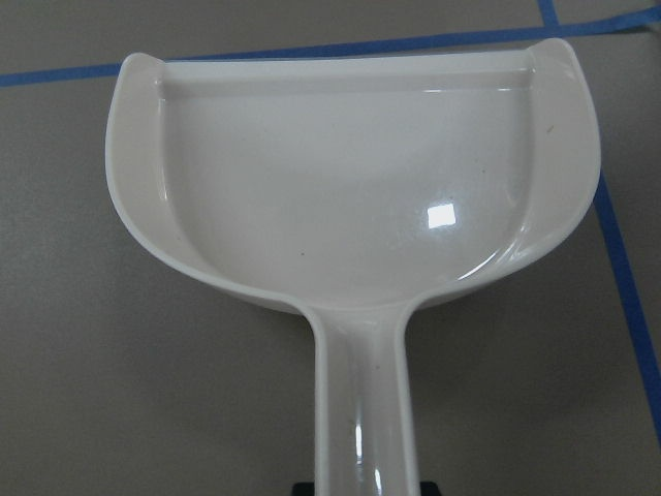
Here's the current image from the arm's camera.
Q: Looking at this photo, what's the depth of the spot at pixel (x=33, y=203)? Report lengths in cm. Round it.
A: 29
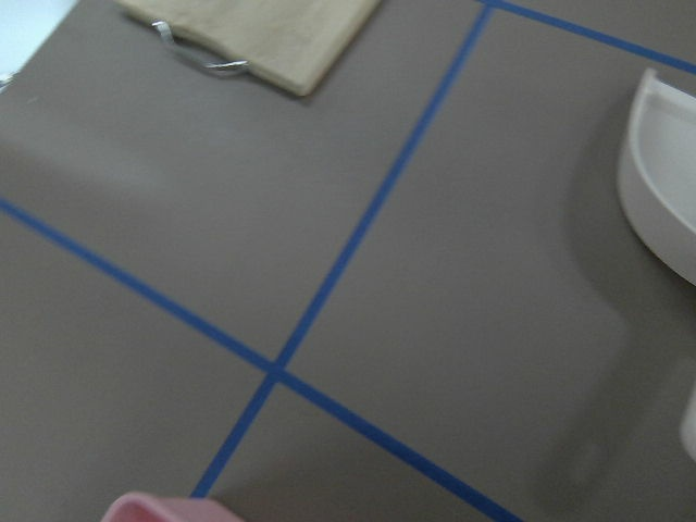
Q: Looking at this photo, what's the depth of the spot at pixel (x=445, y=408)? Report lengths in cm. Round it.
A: 36
